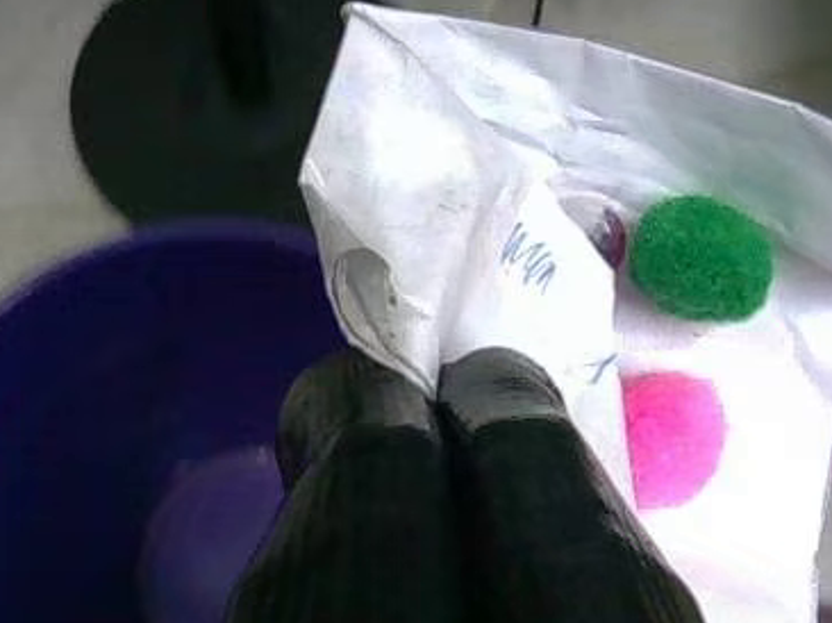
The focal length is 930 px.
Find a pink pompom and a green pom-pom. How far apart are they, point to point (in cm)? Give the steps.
Pink pompom: pixel (674, 408), depth ≈ 13.7 cm
Green pom-pom: pixel (699, 253), depth ≈ 13.9 cm
Gap across the image ≈ 2.4 cm
Depth gap = 13.9 - 13.7 = 0.2 cm
Distance = √(gap across the image² + depth gap²) = √(2.4² + 0.2²) = 2.4 cm
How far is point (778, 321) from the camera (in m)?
0.147
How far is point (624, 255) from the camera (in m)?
0.141
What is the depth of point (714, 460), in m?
0.137
